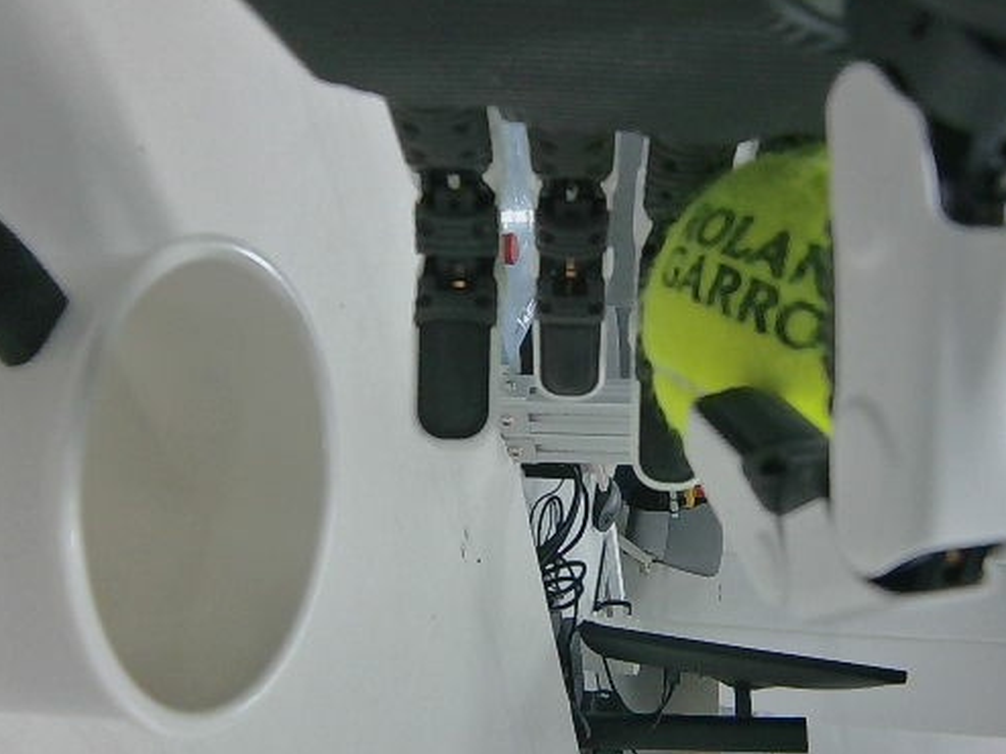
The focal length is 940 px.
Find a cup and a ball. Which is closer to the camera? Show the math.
Cup: pixel (198, 479), depth ≈ 23.2 cm
Ball: pixel (748, 314), depth ≈ 12.1 cm
Depths: 12.1 < 23.2
Answer: ball
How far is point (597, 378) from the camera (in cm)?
20.4
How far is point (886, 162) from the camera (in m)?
0.076
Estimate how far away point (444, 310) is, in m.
0.169
